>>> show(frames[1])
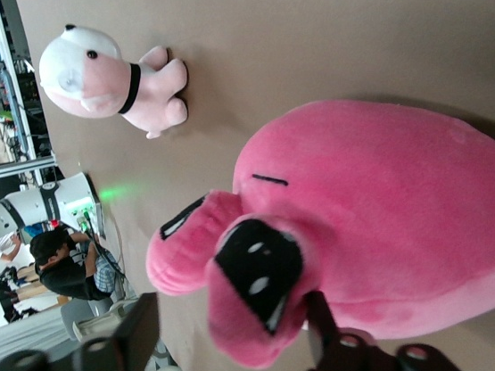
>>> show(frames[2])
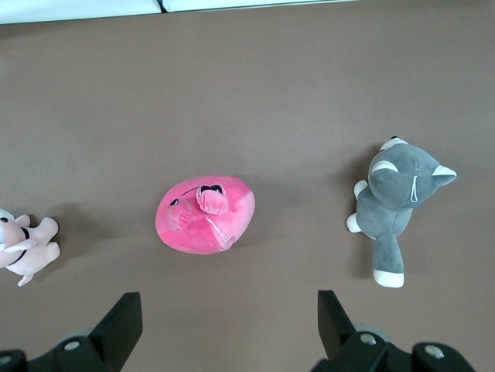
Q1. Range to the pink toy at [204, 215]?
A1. Approximately 49.2 centimeters

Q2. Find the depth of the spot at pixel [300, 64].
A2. Approximately 63.0 centimeters

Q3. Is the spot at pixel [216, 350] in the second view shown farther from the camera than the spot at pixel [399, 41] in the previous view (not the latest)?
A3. Yes

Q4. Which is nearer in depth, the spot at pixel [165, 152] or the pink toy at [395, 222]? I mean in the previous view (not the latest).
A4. The pink toy at [395, 222]

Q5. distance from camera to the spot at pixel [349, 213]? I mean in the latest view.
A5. Approximately 64.9 centimeters

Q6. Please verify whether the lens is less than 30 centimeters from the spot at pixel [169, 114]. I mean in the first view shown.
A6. No

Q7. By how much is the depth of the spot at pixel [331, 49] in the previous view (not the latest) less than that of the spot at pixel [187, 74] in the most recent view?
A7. 34.4 centimeters

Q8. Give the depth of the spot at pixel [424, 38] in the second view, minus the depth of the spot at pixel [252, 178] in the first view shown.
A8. 45.1 centimeters

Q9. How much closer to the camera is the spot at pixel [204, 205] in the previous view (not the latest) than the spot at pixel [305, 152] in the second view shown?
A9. 46.7 centimeters

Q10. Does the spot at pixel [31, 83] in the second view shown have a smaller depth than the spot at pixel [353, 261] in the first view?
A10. No

